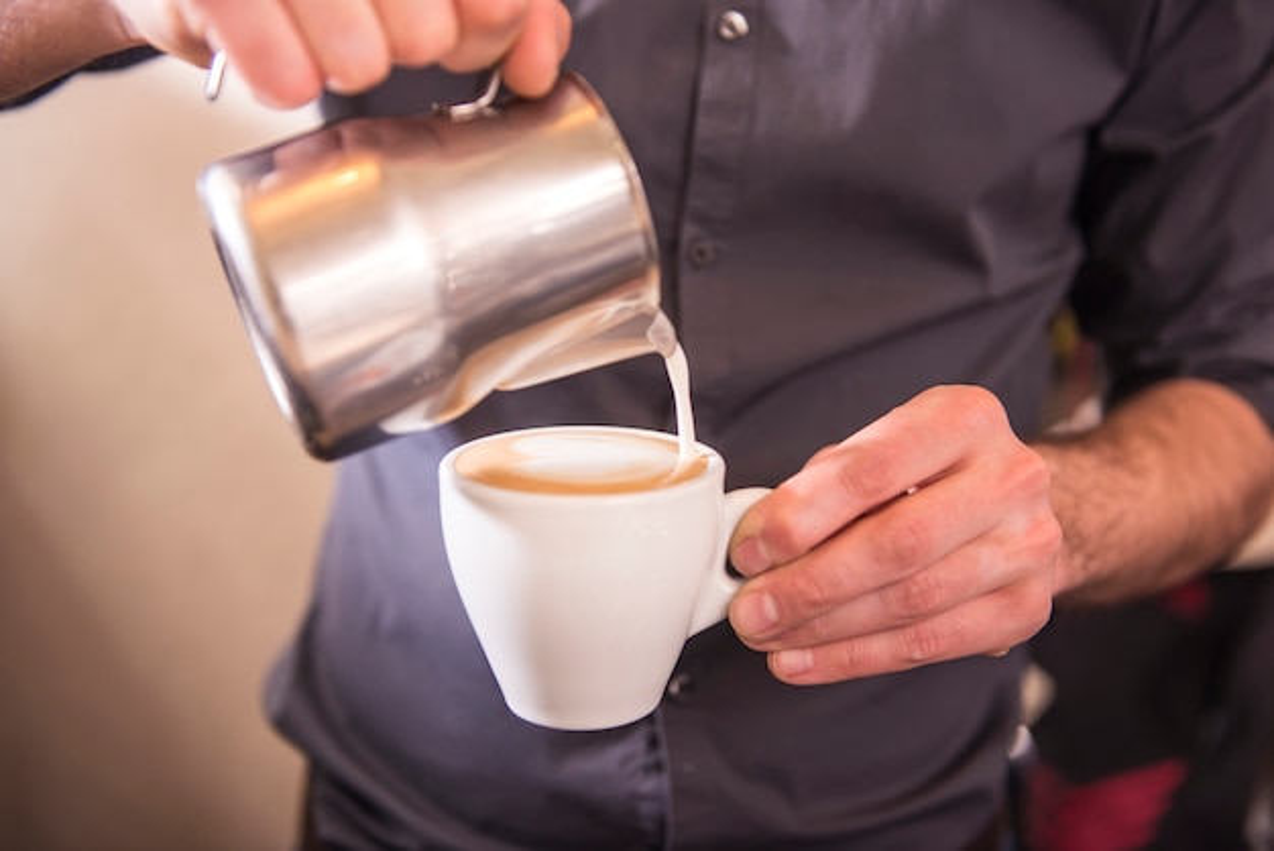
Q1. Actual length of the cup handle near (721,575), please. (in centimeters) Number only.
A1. 4.7

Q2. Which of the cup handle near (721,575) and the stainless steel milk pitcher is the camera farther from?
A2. cup handle

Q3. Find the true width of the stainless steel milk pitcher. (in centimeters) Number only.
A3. 7.9

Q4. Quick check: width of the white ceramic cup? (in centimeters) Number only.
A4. 8.2

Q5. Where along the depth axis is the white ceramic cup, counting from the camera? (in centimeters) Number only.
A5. 55.0

